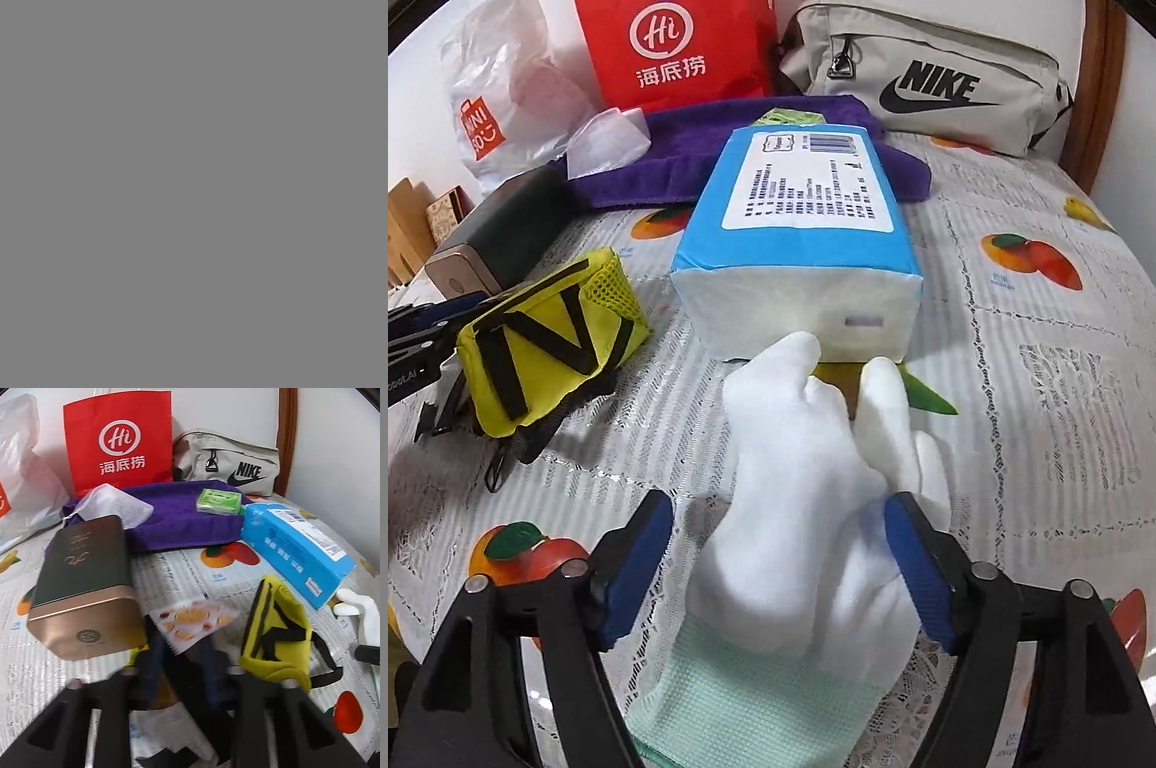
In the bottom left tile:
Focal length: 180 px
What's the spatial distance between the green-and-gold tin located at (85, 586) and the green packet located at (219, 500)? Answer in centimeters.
27.1 cm
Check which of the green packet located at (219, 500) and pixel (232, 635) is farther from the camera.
the green packet located at (219, 500)
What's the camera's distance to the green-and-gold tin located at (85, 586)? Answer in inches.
3.7 in
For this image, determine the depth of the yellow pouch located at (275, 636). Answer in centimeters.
11.8 cm
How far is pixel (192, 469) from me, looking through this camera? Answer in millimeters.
394 mm
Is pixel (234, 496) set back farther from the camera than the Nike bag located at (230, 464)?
no
